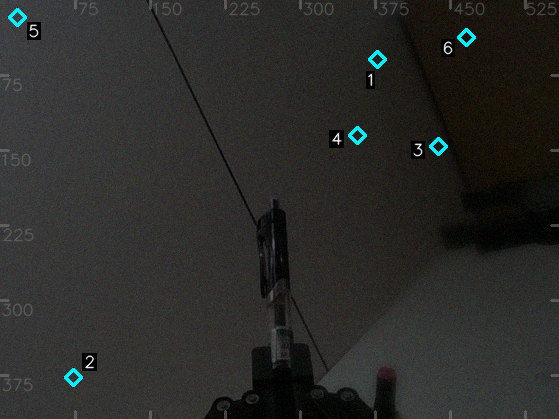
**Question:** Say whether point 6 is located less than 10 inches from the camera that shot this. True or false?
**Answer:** false

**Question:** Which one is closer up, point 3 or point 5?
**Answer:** point 5

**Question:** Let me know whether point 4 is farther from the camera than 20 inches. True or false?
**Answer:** true

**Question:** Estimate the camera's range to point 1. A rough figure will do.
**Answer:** 33 inches

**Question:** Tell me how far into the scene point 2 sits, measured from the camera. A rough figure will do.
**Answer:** 17 inches

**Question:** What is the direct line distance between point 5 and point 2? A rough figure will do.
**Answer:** 16 inches

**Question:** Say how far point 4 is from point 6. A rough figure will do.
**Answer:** 12 inches

